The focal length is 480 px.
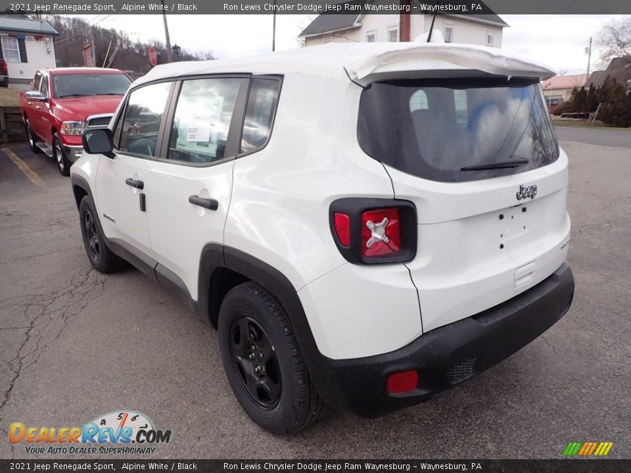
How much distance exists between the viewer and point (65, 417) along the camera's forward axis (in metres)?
2.68

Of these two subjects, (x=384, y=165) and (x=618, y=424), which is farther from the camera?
(x=618, y=424)

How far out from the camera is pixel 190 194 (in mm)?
2732

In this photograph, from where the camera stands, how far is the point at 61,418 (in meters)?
2.68

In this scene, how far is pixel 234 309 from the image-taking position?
248 centimetres

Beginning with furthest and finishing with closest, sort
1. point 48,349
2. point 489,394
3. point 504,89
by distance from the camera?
point 48,349
point 489,394
point 504,89

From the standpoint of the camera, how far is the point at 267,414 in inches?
97.0

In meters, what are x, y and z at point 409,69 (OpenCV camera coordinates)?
(0.39, -0.69, 1.99)

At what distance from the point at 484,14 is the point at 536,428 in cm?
3773

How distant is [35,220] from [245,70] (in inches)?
225

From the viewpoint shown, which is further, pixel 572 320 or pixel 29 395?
pixel 572 320

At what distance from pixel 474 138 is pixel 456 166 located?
200 millimetres

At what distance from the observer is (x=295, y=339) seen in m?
2.17

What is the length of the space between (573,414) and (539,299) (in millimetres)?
745

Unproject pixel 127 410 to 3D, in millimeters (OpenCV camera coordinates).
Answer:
(-1067, 989, 2732)

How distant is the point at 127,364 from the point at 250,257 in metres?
1.52

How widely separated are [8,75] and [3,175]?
29.1 metres

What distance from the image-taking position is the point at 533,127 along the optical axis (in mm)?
2479

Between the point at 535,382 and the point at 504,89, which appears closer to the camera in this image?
the point at 504,89

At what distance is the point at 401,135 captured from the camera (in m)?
1.98

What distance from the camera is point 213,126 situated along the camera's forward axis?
8.95 ft

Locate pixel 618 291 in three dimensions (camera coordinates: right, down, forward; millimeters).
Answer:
(2622, 474, 4168)

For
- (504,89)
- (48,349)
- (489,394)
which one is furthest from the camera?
(48,349)
